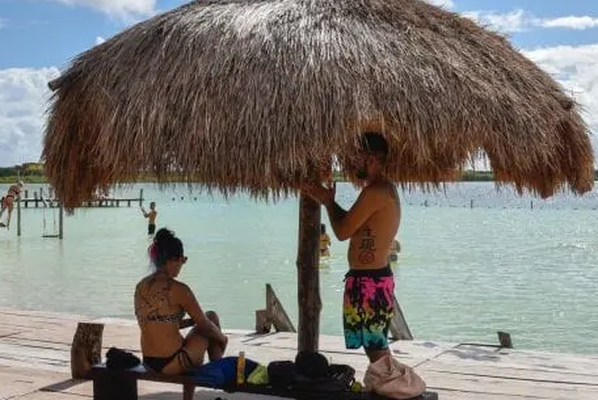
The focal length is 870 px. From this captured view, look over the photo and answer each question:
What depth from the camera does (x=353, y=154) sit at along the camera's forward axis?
5317 mm

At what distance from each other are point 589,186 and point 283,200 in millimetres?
2283

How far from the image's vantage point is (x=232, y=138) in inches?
193

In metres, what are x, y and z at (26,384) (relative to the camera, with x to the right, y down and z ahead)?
(-2.09, 1.43, 7.13)

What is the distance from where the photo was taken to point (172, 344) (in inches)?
220

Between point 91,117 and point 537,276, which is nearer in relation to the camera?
point 91,117

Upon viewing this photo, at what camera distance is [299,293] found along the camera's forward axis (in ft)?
19.7

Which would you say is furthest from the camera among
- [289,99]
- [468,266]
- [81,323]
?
[468,266]

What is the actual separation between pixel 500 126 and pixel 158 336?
97.6 inches

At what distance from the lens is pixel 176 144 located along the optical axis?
16.5ft

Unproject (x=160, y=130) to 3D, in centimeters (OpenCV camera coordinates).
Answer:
(-78, -40, 506)

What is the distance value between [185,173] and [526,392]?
10.4 feet

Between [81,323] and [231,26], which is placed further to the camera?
[81,323]

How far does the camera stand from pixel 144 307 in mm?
5586

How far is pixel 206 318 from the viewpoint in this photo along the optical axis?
5.84 metres

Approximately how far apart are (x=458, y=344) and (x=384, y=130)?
13.5 feet

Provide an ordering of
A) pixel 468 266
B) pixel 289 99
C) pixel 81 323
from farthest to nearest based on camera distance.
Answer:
pixel 468 266
pixel 81 323
pixel 289 99

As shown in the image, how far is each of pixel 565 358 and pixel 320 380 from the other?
327 centimetres

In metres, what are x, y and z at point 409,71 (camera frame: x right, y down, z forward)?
(0.65, -0.76, 5.03)

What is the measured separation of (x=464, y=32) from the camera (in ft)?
19.2

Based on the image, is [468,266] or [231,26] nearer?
[231,26]

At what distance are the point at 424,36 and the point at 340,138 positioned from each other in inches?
45.2

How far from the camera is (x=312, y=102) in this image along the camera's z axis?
15.8 feet
